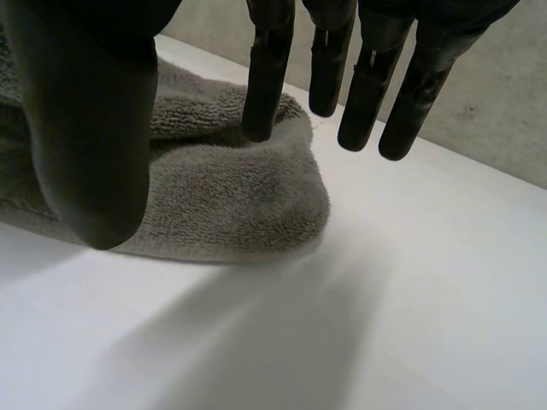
depth reading for the white table at x=410, y=290: 0.294 m
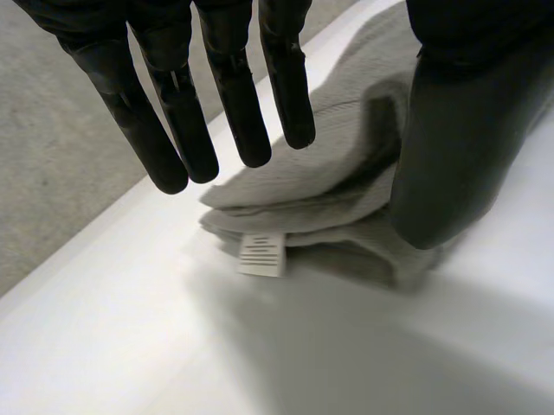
depth reading for the spot at pixel x=331, y=33: 0.684 m
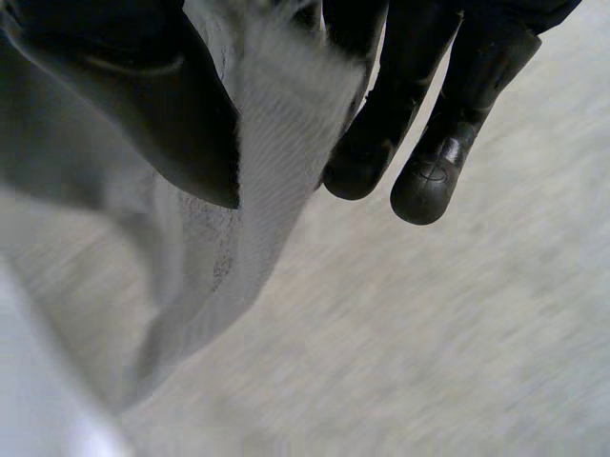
depth reading for the spot at pixel x=492, y=386: 0.510 m
